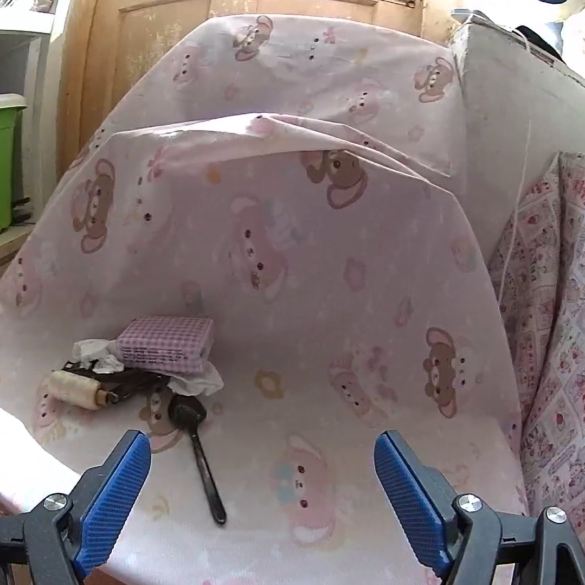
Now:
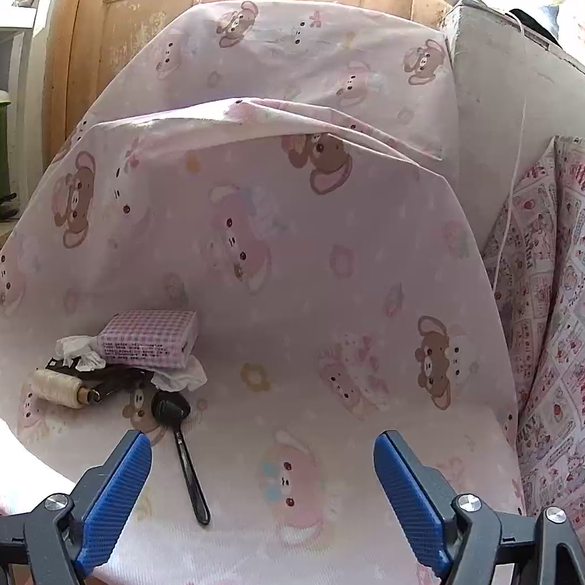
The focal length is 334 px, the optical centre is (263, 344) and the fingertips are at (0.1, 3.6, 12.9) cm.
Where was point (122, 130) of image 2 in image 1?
[145, 140]
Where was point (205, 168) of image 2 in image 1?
[225, 180]
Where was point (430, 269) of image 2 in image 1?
[438, 282]
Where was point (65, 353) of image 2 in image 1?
[83, 356]
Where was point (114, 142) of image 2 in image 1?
[136, 151]
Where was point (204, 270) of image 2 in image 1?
[221, 279]
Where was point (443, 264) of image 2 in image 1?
[451, 277]
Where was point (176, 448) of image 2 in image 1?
[192, 450]
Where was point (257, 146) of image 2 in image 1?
[277, 160]
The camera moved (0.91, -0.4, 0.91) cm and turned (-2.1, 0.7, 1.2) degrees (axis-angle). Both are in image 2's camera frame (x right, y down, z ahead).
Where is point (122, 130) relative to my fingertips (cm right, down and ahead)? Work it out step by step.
In image 1: (145, 140)
Lens distortion: too large to triangulate
Depth ≈ 22.0 cm
Right of the camera ≈ -11.8 cm
Down from the camera ≈ -18.0 cm
Offset = (right, down, depth) − fingertips = (-11.8, -18.0, 22.0) − (0.1, 3.6, 12.9) = (-11.9, -21.6, 9.1) cm
Between the fingers? no
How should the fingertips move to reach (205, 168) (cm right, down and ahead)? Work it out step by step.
In image 1: (225, 180)
Lens distortion: too large to triangulate
Depth ≈ 23.6 cm
Right of the camera ≈ -4.6 cm
Down from the camera ≈ -14.0 cm
Offset = (right, down, depth) − fingertips = (-4.6, -14.0, 23.6) − (0.1, 3.6, 12.9) = (-4.7, -17.6, 10.7) cm
Between the fingers? no
